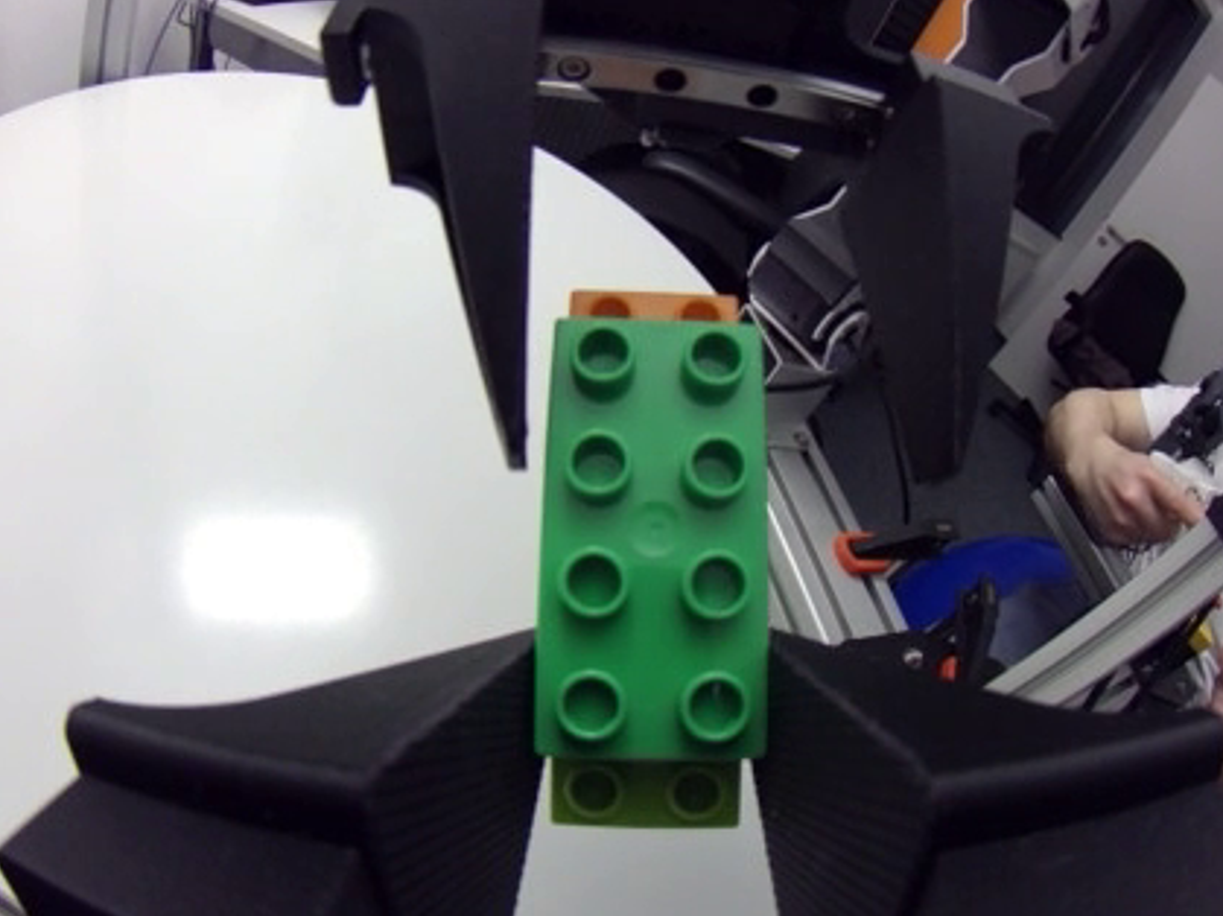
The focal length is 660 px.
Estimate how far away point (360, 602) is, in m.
0.303
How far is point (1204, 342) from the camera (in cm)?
218.4
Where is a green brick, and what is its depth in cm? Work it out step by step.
Position in the image: (652, 514)
Endpoints: (650, 319), (650, 759)
Span in the image = 759 - 319 = 440 px
Real span ≈ 6.4 cm
Distance = focal length · real span / span in the image = 660 · 6.4 / 440 = 9.6 cm
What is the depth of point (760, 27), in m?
0.109
